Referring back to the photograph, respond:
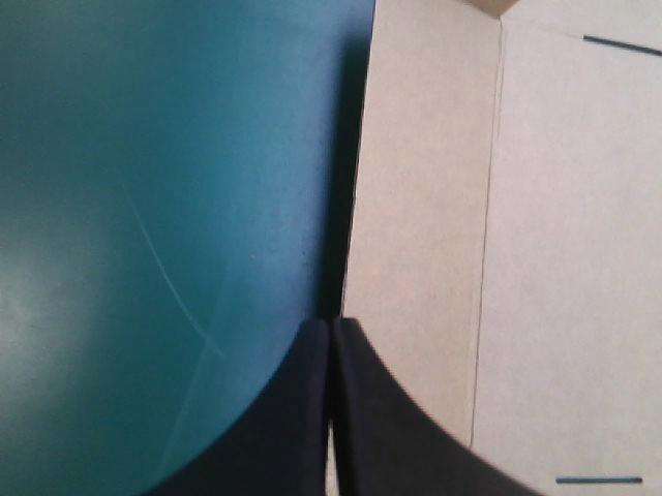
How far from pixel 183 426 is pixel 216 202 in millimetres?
116

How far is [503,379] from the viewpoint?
30.4 cm

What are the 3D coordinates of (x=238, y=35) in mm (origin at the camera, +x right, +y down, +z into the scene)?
(-48, -102, 279)

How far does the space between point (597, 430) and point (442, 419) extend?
10.6cm

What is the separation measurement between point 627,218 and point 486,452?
0.17 metres

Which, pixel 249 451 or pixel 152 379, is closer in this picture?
pixel 249 451

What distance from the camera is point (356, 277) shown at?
0.28 m

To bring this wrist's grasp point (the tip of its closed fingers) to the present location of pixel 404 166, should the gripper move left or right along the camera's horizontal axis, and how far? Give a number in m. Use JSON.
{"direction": "right", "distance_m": 0.043}

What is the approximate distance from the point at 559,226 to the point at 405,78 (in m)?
0.13

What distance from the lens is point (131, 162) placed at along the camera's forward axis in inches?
10.37

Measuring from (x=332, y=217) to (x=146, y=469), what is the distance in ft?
0.52

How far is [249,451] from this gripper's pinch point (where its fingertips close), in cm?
5.4

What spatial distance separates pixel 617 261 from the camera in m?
0.33

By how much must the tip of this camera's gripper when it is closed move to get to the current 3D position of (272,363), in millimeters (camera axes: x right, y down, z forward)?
(-31, 44, 153)

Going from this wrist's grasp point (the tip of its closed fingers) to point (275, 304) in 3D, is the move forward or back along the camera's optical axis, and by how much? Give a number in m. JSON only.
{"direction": "forward", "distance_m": 0.155}

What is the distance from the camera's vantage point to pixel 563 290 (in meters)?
0.32

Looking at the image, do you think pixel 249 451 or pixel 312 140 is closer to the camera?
pixel 249 451

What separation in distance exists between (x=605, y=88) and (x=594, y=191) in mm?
68

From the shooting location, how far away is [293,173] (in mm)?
281

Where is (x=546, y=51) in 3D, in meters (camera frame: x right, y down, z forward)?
(0.137, -0.107, 0.323)

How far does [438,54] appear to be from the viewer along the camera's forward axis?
0.30m

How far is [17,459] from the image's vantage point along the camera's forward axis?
0.804ft

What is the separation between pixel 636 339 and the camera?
1.072 feet

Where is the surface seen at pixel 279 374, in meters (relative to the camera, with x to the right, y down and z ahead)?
(-0.008, 0.027, 0.090)

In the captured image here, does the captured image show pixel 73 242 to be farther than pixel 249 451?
Yes
